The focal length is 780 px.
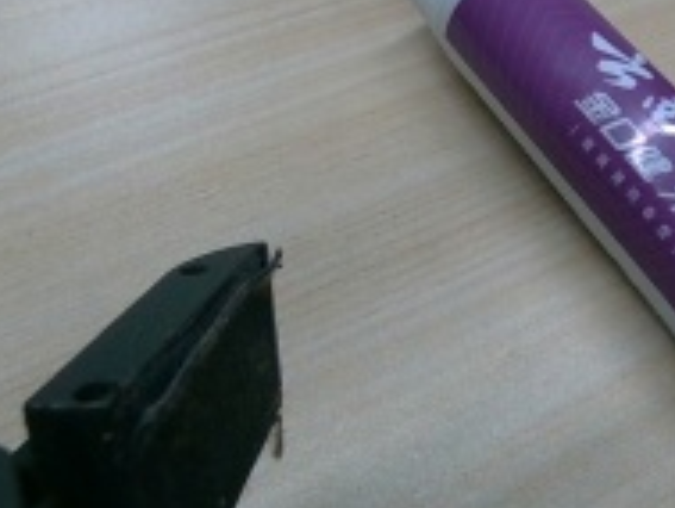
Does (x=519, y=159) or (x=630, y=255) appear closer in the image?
(x=630, y=255)

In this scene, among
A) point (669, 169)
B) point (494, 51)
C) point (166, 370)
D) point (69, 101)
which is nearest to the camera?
point (166, 370)

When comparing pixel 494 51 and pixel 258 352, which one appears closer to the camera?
pixel 258 352

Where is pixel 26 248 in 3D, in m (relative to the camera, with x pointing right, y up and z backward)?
(-0.056, 0.001, -0.159)

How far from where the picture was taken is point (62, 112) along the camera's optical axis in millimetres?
178

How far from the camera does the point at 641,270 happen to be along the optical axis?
136 mm

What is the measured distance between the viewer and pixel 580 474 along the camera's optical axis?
0.415 feet

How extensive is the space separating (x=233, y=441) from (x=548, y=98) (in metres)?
0.093

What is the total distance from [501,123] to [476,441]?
2.91 inches

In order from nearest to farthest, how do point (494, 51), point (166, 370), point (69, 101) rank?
point (166, 370) < point (494, 51) < point (69, 101)

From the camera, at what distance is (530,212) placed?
0.513ft

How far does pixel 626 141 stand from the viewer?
135 millimetres

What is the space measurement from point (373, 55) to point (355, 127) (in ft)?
0.076

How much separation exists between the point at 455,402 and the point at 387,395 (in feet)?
0.039

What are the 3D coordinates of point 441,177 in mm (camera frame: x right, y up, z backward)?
(22, 16, -163)

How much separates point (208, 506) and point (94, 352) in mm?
19

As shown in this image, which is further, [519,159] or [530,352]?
[519,159]

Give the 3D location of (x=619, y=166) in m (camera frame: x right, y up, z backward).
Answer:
(0.052, 0.016, -0.135)

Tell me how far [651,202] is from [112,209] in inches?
4.07

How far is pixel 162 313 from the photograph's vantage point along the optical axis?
82 millimetres

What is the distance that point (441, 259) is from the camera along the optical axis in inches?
5.97

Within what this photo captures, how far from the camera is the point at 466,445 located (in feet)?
0.429

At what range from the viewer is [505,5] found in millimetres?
155
